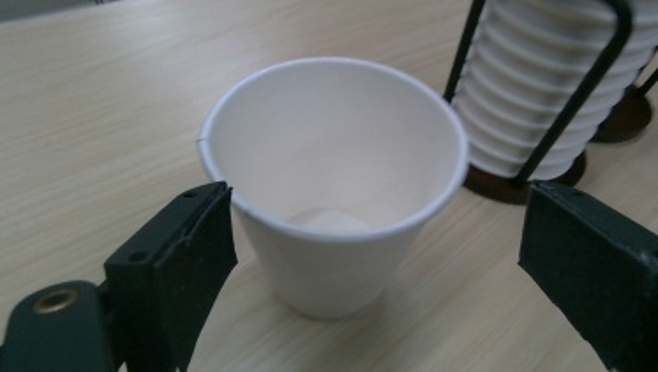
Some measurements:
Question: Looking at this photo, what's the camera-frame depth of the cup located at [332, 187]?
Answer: 19.6 cm

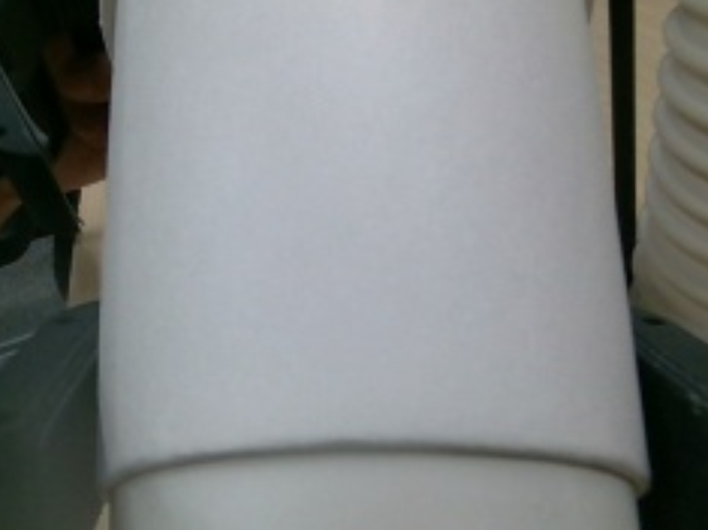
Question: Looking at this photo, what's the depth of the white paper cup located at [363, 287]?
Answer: 5.9 cm

